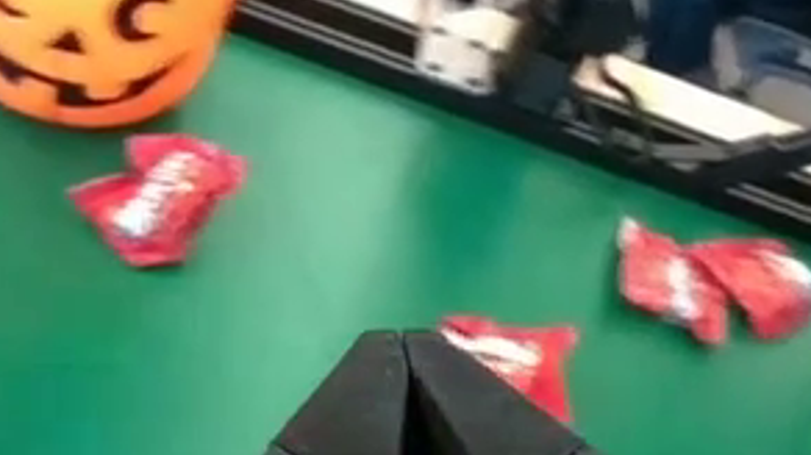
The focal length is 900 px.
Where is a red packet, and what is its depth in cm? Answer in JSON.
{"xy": [667, 289], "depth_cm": 54.4}
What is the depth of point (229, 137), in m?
0.54
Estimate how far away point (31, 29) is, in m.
0.44
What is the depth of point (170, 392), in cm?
40.2
